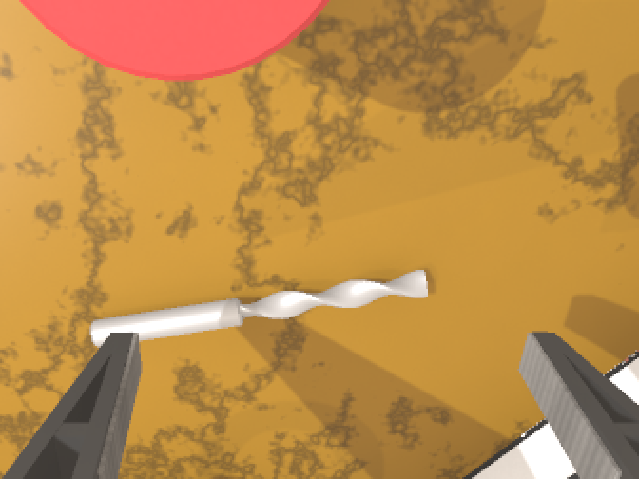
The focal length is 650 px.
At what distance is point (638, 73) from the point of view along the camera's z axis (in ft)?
0.541

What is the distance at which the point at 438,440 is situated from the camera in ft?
0.689

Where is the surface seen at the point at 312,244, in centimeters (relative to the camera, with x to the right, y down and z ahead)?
(-0.2, 0.1, 17.3)

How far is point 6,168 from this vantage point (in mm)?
152

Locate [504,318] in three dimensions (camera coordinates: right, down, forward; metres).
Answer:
(0.053, 0.023, 0.192)

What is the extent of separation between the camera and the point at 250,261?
0.173 meters

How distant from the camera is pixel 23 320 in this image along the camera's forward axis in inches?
6.73

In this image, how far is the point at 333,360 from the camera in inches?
7.51

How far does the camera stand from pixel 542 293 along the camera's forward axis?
0.190 meters

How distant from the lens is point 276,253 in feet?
0.567

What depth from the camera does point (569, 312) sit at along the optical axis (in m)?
0.194
